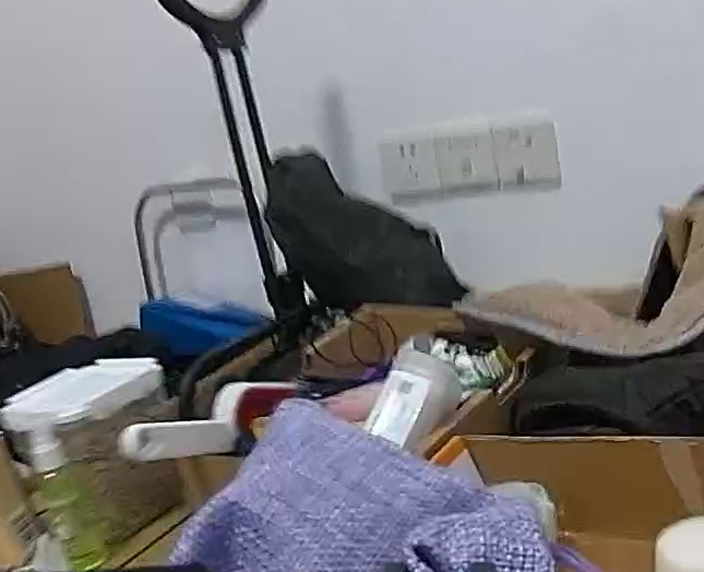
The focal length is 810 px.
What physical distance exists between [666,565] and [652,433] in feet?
0.41

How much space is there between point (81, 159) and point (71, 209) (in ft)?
0.34

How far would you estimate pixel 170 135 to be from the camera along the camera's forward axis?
52.22 inches

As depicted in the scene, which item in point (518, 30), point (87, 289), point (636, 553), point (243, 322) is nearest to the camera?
point (636, 553)

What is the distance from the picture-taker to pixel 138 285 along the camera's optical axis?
1457 millimetres

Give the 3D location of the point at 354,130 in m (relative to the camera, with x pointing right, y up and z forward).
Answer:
(0.001, 0.223, 1.155)

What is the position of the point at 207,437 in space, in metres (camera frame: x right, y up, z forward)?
(-0.110, -0.112, 0.600)

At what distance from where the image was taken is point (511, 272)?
108.6 centimetres

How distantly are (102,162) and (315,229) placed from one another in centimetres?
65.1

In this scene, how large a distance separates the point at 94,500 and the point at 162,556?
0.07 m

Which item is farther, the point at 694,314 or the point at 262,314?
the point at 262,314

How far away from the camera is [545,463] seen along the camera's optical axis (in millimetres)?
489

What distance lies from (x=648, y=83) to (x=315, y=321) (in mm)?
491

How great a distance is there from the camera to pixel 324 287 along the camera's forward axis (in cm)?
95.1

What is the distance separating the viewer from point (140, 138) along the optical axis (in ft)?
4.47

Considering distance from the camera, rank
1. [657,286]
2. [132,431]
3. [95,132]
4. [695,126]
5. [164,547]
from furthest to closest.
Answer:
[95,132]
[695,126]
[657,286]
[164,547]
[132,431]

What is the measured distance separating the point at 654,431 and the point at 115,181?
114.8cm

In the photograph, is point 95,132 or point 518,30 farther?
point 95,132

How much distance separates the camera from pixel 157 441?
1.831 ft

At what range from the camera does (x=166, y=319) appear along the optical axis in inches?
49.26

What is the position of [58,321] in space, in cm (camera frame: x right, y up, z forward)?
(-59.1, -5.9, 156.1)

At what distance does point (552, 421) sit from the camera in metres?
0.57

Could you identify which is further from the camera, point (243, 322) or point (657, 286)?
point (243, 322)
